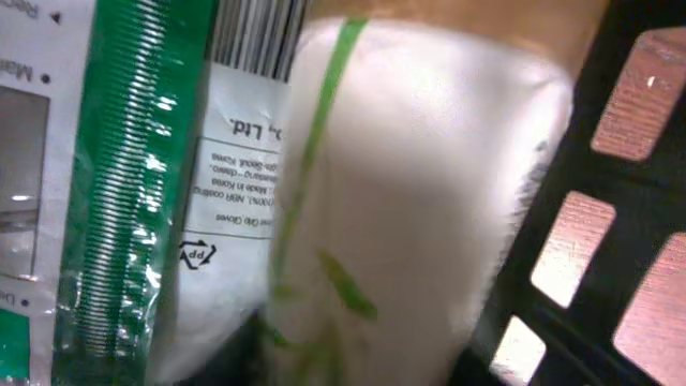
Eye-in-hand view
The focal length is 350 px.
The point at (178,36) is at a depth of 0.067 meters.
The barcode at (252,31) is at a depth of 0.073 meters.
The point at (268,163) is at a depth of 0.082 meters.
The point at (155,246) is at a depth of 0.075 meters.
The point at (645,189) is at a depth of 0.138 meters.
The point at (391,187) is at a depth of 0.087 meters.
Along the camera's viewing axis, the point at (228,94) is 0.074 meters out.
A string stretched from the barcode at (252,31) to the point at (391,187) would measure 0.047 meters.
